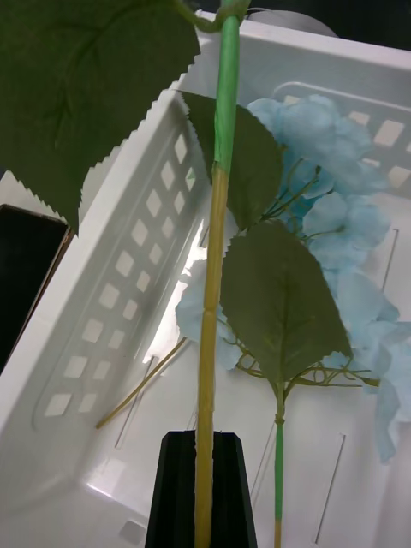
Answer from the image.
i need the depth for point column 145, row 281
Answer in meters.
0.279
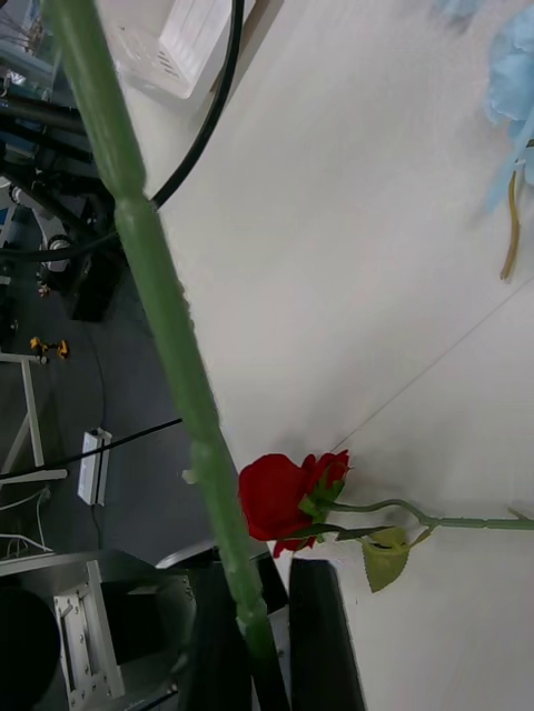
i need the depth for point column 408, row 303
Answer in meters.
0.332
